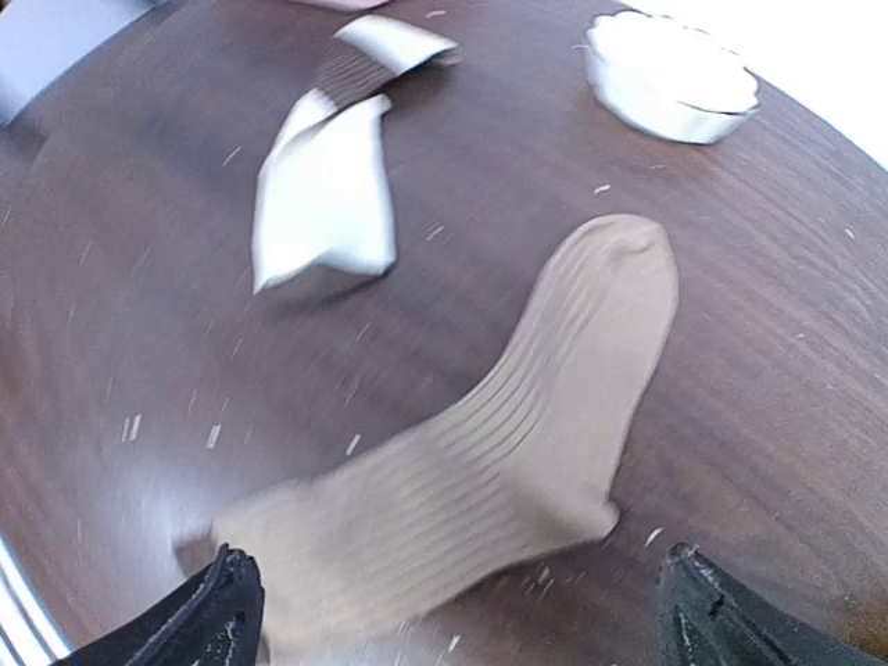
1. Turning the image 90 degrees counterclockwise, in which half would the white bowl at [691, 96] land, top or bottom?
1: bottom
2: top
2
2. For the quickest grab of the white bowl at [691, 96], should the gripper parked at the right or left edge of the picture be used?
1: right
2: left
1
